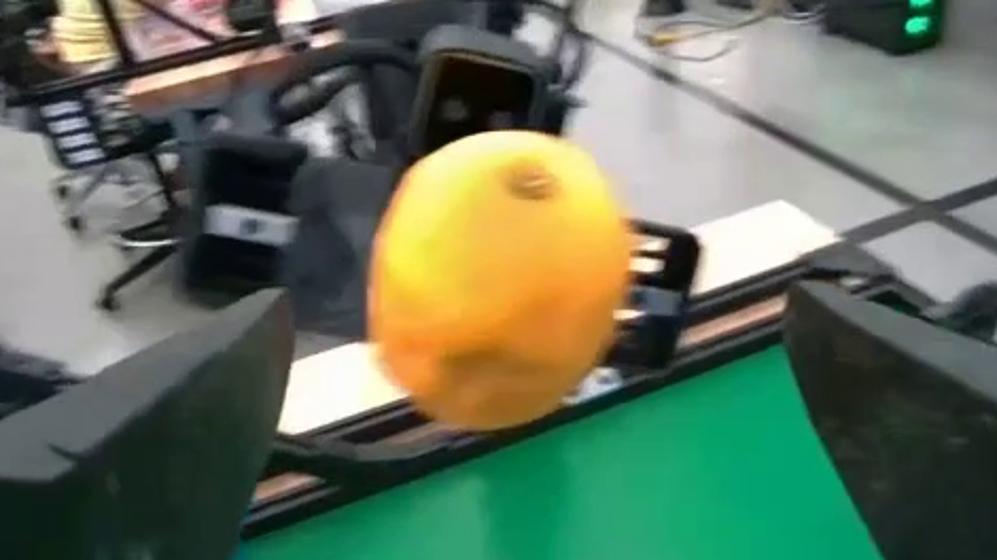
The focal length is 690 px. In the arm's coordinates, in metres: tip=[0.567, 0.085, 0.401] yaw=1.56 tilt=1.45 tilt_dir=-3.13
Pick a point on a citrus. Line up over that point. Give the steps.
Citrus: pixel (499, 276)
Where the gripper would land: below the image
Offset right in the image: about -0.004 m
Offset up in the image: about 0.021 m
Image right, in the arm's axes = (cos(yaw), sin(yaw)) = (cos(1.56), sin(1.56)) = (0.011, 1.000)
Image up, in the arm's axes = (-sin(yaw), cos(yaw)) = (-1.000, 0.011)
Move = offset right * image right + offset up * image up = -0.004 * (0.011, 1.000) + 0.021 * (-1.000, 0.011) = (-0.021, -0.004) m
Target = tip + move = (0.567, 0.085) + (-0.021, -0.004) = (0.546, 0.081) m
Length of the move = sqrt((-0.021)^2 + (-0.004)^2) = 0.021 m
Lined up before moving (within 0.02 m)? 0.021 >= 0.02, so no
